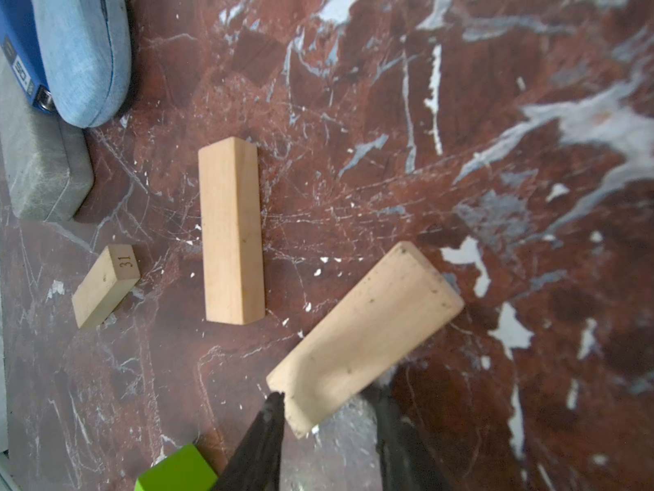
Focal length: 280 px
1. Which is closest to the camera between the point at 552,341 and the point at 148,147?
the point at 552,341
2. Tell me how far into the scene the point at 424,404 sits, measured from the camera.
roughly 9.3 centimeters
3. Does the point at 43,441 appear deeper in the image than the point at 298,384? True or false?
true
4. distance camera the point at 325,155
roughly 11.2 centimeters
5. Find the depth of the point at 395,147.
roughly 9.7 centimeters
